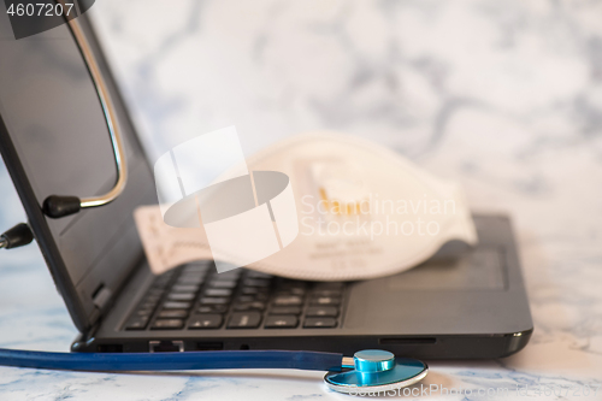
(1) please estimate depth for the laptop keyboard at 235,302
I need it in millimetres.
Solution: 449 millimetres.
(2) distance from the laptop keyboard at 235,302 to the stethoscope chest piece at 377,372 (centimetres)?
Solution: 9.5 centimetres.
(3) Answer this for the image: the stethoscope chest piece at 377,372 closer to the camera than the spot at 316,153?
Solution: Yes.
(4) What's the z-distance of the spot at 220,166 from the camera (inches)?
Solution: 18.4 inches.
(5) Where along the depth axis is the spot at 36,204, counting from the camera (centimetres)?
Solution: 41.8 centimetres.
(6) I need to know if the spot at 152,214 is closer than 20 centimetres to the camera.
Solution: No.
